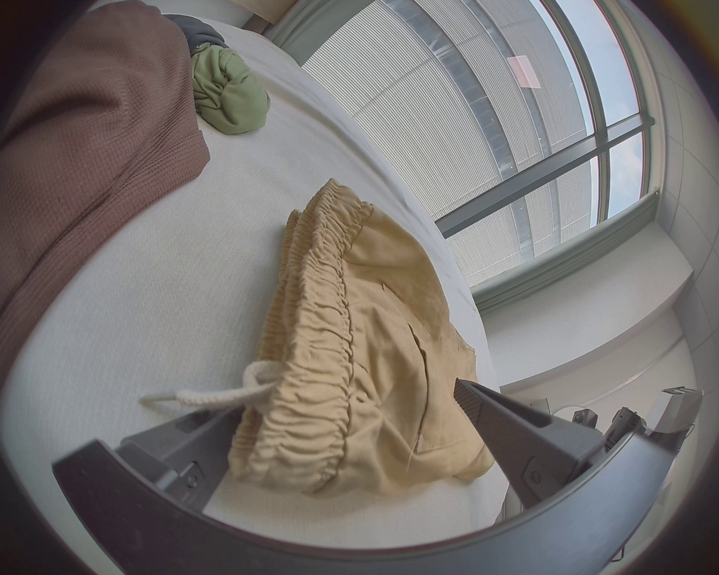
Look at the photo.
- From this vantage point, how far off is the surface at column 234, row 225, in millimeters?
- 108 millimeters
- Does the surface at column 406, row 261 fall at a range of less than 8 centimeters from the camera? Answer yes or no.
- no
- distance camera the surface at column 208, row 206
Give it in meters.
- 0.098 meters
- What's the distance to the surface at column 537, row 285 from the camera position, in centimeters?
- 145.4 centimeters
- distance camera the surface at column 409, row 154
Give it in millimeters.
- 1038 millimeters
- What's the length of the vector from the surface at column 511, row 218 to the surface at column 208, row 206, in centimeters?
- 172.8 centimeters
